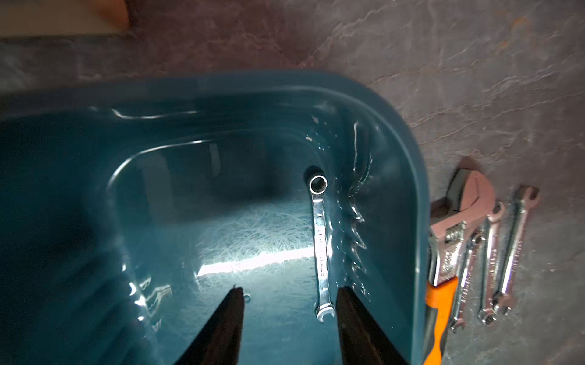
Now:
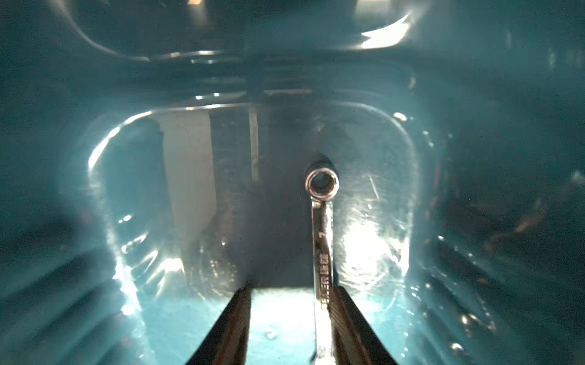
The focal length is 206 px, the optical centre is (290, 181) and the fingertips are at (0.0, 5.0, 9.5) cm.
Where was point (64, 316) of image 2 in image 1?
[102, 324]
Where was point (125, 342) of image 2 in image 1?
[142, 344]
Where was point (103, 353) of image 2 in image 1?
[127, 350]
